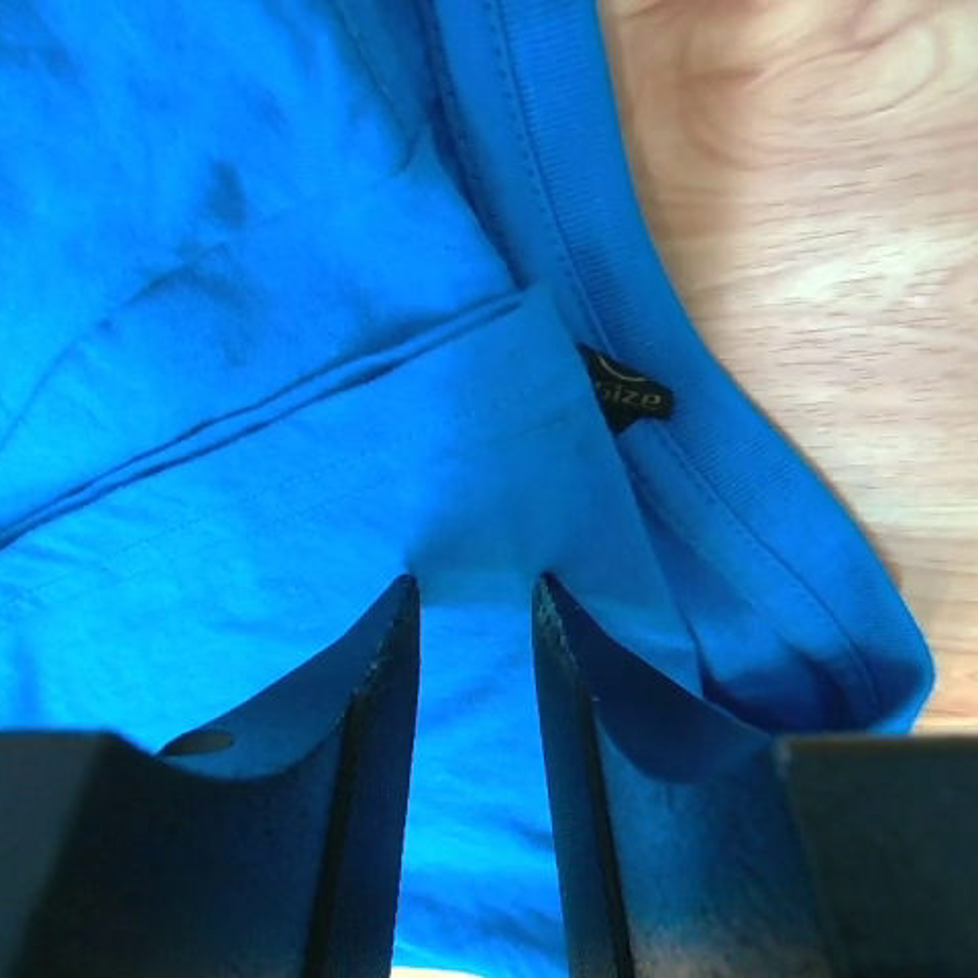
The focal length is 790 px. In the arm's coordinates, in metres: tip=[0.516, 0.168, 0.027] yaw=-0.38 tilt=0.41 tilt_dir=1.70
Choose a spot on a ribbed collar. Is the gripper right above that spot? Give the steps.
Ribbed collar: pixel (655, 267)
Spot straight below the gripper: (476, 593)
Offset right in the image ≈ 0.026 m
Offset up in the image ≈ 0.061 m
Image right, in the arm's axes = (cos(yaw), sin(yaw)) = (cos(-0.38), sin(-0.38)) = (0.929, -0.371)
Image up, in the arm's axes = (-sin(yaw), cos(yaw)) = (0.371, 0.929)
Move = offset right × image right + offset up × image up = 0.026 × (0.929, -0.371) + 0.061 × (0.371, 0.929) = (0.047, 0.047) m
New position = tip + move = (0.516, 0.168) + (0.047, 0.047) = (0.563, 0.215) m
Distance to move = √(0.047² + 0.047²) = 0.066 m
Lined up (within 0.02 m)? 0.066 ≥ 0.02, so no
